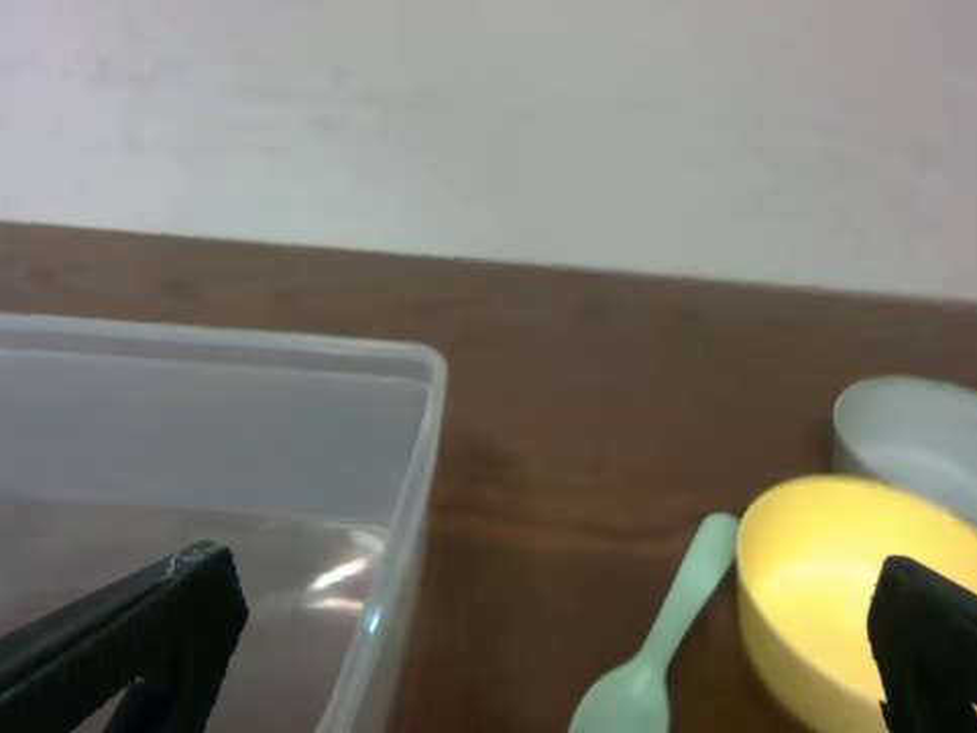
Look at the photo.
Identify whether the bowl at (933,438) is left or right of the gripper in the image. right
Along the approach axis only, how far from the fingertips to the bowl at (933,438) (cm)? Digits only. 27
